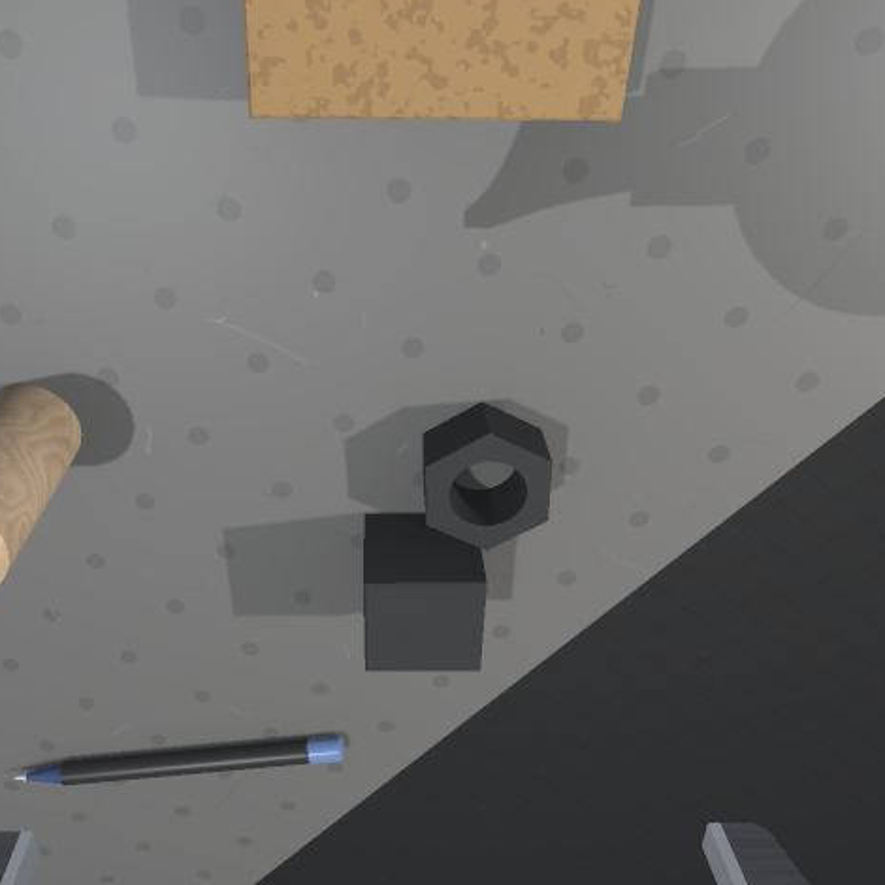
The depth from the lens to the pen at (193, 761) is 34.6 cm.
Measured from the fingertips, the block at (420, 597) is 16.5 cm away.
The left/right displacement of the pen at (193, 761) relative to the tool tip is 6.8 cm to the left.
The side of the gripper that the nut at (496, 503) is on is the right.
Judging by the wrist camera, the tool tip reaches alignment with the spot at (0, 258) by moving up.
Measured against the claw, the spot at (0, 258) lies left.
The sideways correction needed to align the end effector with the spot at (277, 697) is 3.2 cm to the left.
